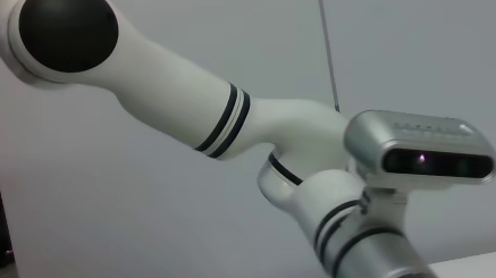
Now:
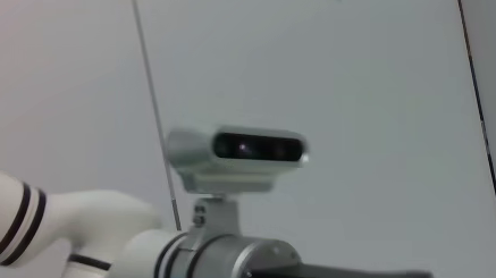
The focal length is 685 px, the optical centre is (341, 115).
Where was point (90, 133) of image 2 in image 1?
[263, 37]
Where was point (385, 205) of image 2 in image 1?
out of view
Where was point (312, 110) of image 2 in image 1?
[473, 24]
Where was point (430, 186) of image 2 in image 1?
out of view
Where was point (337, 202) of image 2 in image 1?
[492, 117]
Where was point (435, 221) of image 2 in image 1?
out of view
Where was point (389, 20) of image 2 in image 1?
out of view
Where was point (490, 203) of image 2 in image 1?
out of view
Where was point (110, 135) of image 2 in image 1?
[281, 40]
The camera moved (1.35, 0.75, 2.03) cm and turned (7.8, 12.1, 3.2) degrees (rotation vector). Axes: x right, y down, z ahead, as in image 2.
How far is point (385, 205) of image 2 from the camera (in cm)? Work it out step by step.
In image 1: out of view, so can't triangulate
Depth by eye ~ 88.0 cm
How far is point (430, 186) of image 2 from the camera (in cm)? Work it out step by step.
In image 1: out of view, so can't triangulate
Depth by eye ~ 90.2 cm
